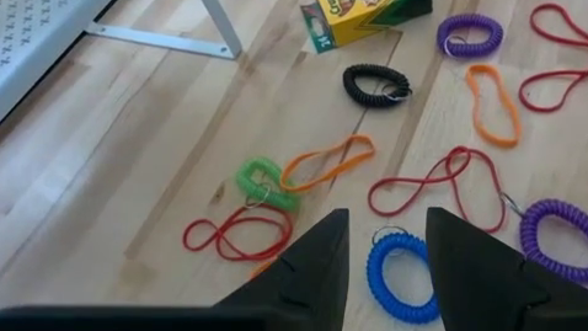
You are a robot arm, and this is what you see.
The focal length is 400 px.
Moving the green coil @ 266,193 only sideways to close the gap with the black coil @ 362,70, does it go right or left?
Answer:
Right.
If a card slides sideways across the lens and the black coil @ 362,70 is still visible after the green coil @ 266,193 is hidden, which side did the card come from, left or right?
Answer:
Left.
